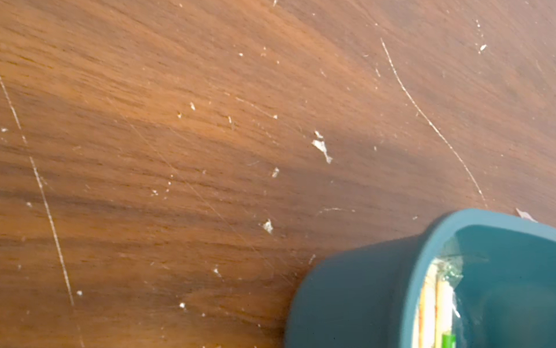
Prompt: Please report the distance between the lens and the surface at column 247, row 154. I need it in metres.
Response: 0.177 metres.

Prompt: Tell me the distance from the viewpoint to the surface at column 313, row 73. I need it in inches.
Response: 8.5 inches.

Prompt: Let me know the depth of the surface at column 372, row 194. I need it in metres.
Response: 0.232 metres.

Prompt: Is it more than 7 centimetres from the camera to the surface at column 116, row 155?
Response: Yes.

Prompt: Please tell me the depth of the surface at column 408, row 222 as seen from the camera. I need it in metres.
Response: 0.250 metres.

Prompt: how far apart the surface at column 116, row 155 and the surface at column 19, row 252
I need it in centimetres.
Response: 4.6 centimetres.

